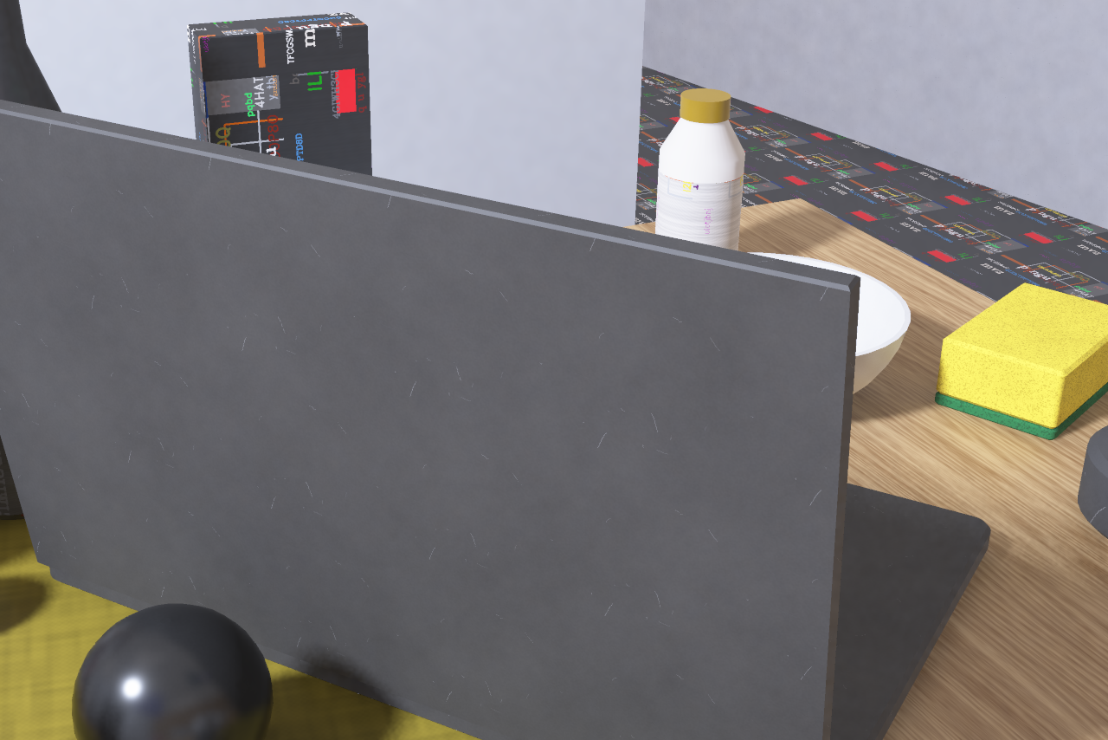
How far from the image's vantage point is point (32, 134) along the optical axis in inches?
20.48

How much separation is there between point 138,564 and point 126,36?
60.1 cm

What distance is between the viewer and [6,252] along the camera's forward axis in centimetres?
56.0

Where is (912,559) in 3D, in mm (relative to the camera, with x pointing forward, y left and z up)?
(667, -153, -80)

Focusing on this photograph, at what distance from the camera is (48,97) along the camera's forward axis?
76.8 cm

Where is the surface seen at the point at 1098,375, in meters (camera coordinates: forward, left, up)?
(0.827, -0.287, -0.003)

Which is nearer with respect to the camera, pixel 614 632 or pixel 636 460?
pixel 636 460

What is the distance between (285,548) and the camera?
1.866 ft

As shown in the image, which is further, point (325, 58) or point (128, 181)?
point (325, 58)

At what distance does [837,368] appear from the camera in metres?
0.41

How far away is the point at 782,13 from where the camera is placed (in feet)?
14.50

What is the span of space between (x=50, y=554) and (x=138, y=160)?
0.717ft

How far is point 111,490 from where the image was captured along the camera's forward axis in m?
0.60

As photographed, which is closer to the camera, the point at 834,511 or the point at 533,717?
the point at 834,511

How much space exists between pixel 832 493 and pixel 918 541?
0.861 feet

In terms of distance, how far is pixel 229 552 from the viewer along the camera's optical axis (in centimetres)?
58.7

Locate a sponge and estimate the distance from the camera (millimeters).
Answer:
[1027,361], 793 millimeters

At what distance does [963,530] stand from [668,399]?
0.956 feet
